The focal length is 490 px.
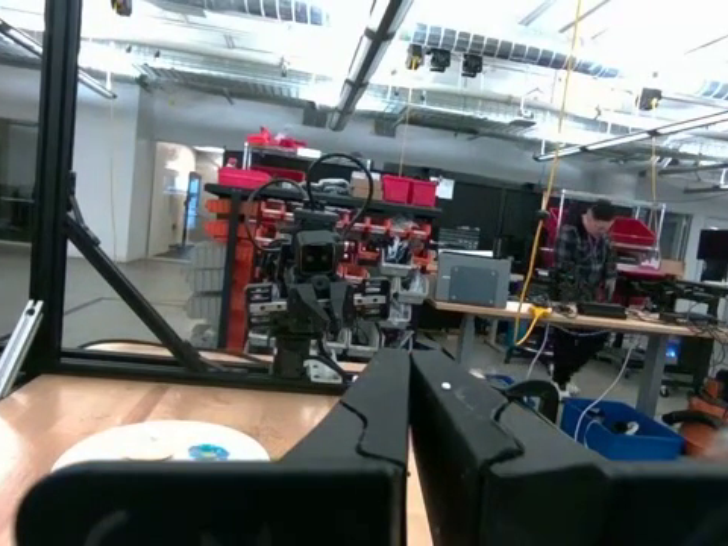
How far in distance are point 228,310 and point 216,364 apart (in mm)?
1664

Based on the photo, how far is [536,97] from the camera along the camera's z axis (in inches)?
171.12

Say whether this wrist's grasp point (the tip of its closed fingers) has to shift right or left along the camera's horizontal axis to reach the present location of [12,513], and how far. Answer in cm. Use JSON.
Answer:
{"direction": "left", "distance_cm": 29.5}

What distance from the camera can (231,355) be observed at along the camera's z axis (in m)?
0.84

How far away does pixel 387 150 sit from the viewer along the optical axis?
4.74 metres

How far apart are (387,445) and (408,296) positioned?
215.8 centimetres

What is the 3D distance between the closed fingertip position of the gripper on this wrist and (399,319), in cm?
216.9

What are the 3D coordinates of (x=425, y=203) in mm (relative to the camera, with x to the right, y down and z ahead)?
(286, -321, 2301)

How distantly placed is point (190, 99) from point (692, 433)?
4.57 metres

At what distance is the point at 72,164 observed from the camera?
67.7 cm

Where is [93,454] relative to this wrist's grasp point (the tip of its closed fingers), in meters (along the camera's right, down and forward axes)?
(-0.268, 0.154, 0.352)

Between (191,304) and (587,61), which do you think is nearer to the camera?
(191,304)

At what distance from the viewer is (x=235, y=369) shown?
754 millimetres

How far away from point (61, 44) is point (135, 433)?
1.685 feet

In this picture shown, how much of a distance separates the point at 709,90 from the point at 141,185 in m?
5.08

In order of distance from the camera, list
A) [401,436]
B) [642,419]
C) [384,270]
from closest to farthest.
[401,436] → [384,270] → [642,419]

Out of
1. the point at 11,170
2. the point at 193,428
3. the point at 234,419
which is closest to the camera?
the point at 193,428

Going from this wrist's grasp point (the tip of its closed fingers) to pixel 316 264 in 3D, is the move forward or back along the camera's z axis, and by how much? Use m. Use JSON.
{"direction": "forward", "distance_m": 0.510}

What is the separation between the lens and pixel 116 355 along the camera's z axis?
0.75 m

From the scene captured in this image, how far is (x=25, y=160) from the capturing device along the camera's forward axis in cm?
428.5

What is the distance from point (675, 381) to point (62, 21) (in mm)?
3658

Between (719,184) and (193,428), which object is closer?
(193,428)

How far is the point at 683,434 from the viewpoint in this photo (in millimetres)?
2403

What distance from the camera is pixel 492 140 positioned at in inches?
186.47

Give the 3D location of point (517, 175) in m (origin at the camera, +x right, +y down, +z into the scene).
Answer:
(1.486, -0.945, 4.764)

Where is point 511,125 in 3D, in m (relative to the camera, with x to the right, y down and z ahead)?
(1.354, -1.355, 4.514)

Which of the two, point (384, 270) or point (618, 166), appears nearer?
point (384, 270)
